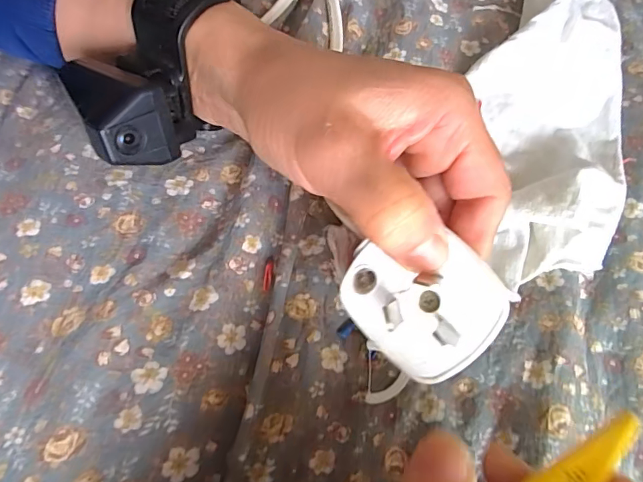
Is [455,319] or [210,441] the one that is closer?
[455,319]

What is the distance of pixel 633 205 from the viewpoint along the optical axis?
233mm

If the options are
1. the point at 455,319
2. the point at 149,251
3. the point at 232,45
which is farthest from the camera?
the point at 149,251

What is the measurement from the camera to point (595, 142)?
0.259m

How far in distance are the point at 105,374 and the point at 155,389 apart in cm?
2.1

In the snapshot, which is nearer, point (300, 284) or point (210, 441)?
point (210, 441)

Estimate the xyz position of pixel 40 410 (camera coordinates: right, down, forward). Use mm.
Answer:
(-105, 63, 180)

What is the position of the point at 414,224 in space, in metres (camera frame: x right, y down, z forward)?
(0.029, -0.005, 0.138)

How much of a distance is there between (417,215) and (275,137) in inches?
2.19

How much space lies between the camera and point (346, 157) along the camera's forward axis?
140 millimetres

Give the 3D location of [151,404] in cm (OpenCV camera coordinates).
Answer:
(-6.4, 6.1, 18.0)

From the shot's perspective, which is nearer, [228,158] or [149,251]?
[149,251]

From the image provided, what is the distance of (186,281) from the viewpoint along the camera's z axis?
19.8 centimetres

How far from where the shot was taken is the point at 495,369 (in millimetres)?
208

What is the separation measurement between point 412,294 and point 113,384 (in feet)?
0.393

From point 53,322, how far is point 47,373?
20mm

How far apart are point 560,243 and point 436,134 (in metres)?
0.100

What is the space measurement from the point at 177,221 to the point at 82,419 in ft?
0.283

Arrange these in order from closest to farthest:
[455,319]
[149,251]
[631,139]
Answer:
[455,319]
[149,251]
[631,139]

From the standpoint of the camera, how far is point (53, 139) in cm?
23.1

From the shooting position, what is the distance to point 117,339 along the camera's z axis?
18.8cm

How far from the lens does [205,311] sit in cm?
19.1

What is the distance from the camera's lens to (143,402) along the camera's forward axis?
180 mm
